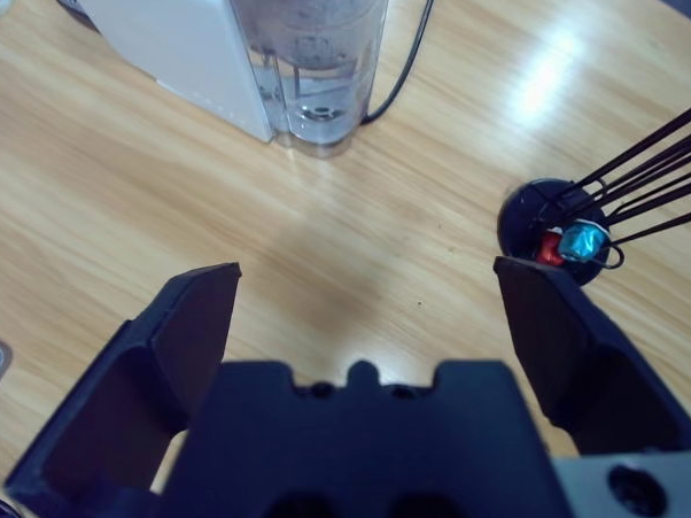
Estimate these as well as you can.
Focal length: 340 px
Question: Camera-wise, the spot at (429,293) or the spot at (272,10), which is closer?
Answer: spot at (272,10)

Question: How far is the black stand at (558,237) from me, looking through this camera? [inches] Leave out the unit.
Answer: 11.2

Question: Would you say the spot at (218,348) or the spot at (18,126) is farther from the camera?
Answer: spot at (18,126)

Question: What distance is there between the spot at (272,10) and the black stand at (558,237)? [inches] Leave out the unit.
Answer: 10.4

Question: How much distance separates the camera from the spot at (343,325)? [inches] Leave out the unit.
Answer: 12.0

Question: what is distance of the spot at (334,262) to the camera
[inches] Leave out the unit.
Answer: 12.5

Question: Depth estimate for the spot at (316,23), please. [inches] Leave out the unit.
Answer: 7.6

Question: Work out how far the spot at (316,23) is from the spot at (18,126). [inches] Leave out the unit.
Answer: 12.9

